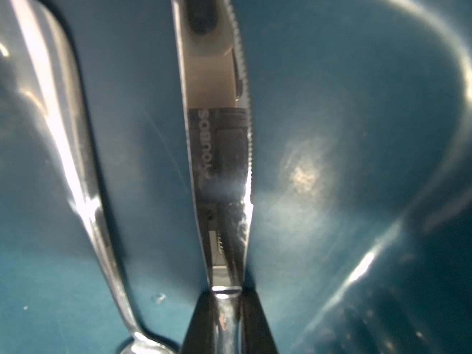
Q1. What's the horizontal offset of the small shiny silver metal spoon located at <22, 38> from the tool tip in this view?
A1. Left: 3.8 centimetres

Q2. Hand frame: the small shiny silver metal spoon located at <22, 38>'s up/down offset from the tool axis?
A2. Up: 8.8 centimetres

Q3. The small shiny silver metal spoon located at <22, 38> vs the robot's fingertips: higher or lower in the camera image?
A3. Higher

